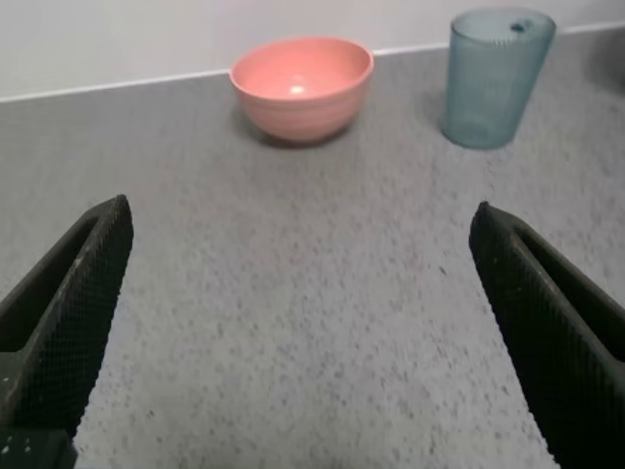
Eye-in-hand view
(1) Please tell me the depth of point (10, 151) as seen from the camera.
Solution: around 20.6 inches
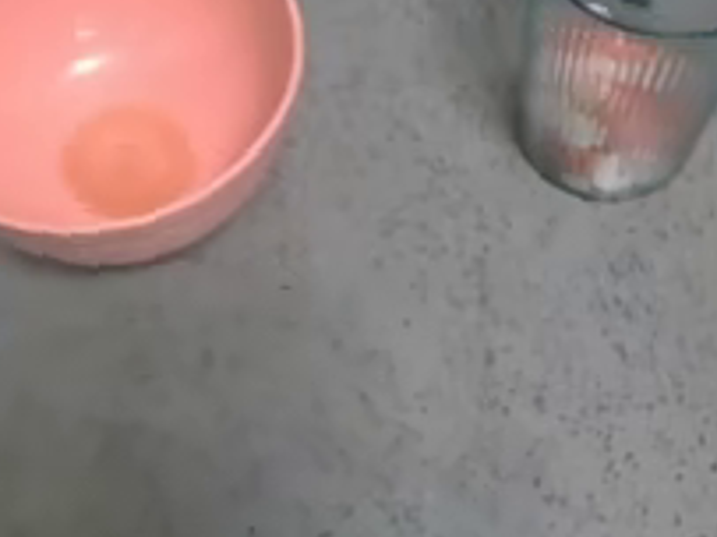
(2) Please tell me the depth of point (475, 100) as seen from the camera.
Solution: around 19.0 inches
